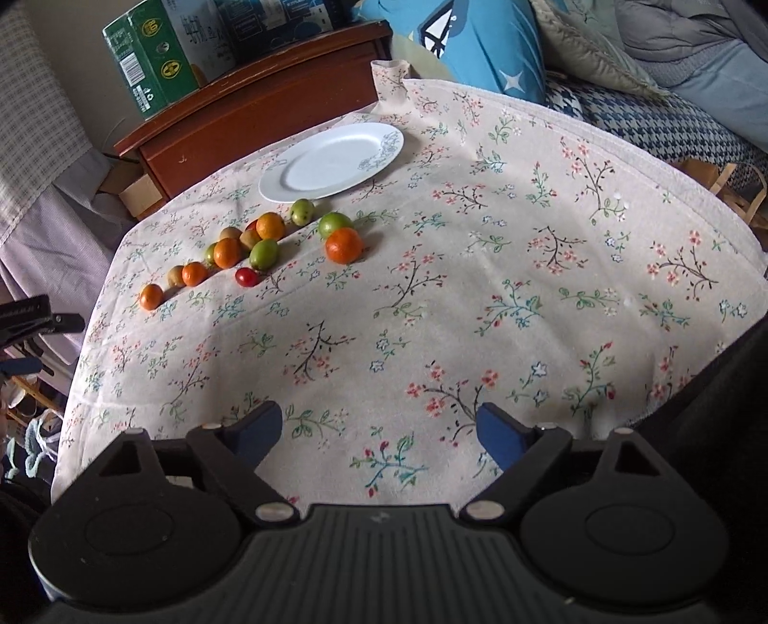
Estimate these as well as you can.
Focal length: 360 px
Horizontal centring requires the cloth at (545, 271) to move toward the left.
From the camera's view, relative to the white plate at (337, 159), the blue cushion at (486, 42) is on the right.
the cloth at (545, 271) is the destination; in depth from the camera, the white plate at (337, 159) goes closer
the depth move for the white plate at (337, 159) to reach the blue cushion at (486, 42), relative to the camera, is closer
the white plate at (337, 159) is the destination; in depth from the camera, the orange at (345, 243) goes farther
